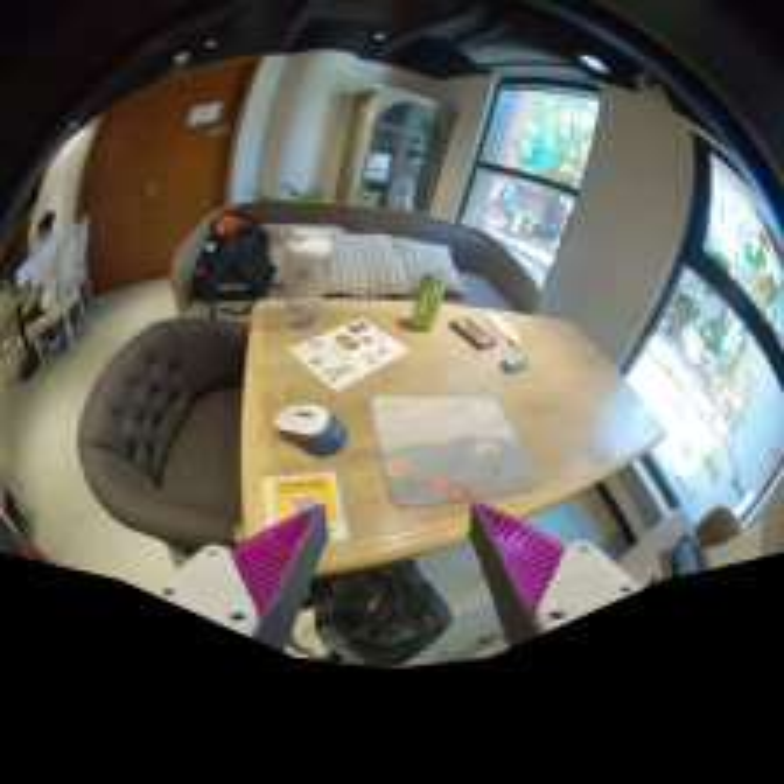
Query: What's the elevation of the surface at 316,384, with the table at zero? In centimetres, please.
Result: 0.0
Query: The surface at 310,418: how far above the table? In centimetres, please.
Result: 3.5
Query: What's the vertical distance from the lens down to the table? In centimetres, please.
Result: 37.9
